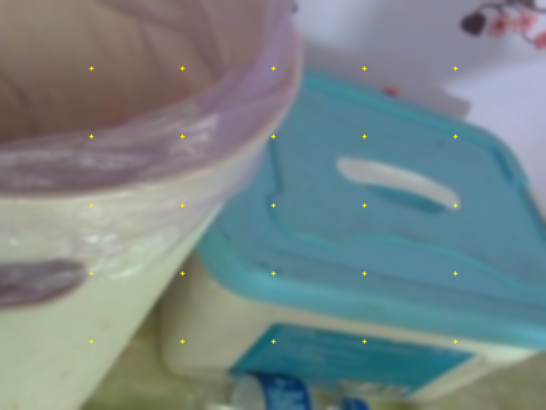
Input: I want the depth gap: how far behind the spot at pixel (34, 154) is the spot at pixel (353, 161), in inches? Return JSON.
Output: {"result_in": 11.6}
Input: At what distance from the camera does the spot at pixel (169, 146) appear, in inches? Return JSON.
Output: {"result_in": 6.0}
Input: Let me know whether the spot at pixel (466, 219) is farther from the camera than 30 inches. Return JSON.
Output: {"result": false}
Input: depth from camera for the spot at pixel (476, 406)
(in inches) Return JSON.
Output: {"result_in": 22.3}
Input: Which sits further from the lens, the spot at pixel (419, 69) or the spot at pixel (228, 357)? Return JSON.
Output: {"result": "spot at pixel (419, 69)"}
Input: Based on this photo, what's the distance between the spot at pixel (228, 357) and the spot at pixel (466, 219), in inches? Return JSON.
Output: {"result_in": 8.5}
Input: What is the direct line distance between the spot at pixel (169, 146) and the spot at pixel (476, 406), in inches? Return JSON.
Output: {"result_in": 20.8}
